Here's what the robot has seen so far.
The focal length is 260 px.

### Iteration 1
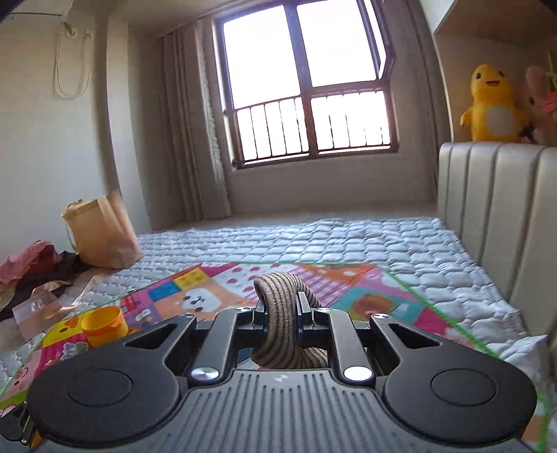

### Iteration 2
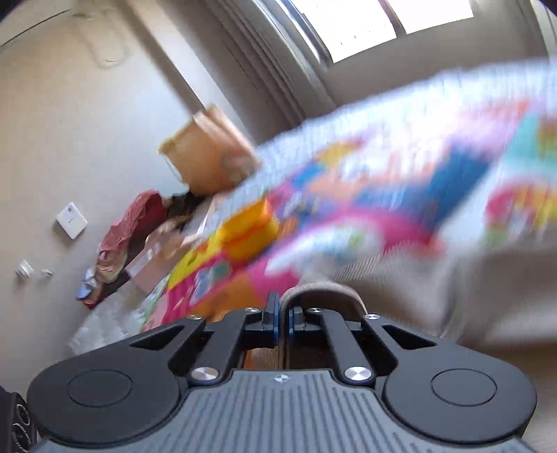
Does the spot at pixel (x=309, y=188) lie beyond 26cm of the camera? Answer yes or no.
yes
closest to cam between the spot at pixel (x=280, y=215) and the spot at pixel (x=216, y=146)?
spot at pixel (x=280, y=215)
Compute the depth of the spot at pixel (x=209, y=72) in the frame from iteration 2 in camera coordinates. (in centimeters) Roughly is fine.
171
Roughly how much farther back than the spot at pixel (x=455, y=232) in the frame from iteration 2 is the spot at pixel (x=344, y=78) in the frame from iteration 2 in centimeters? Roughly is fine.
150
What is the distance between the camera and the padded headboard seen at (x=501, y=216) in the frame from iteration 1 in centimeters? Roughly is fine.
45
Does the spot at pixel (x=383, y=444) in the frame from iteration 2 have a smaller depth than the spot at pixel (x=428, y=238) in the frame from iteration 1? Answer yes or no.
yes
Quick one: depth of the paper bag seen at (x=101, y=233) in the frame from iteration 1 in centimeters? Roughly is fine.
94
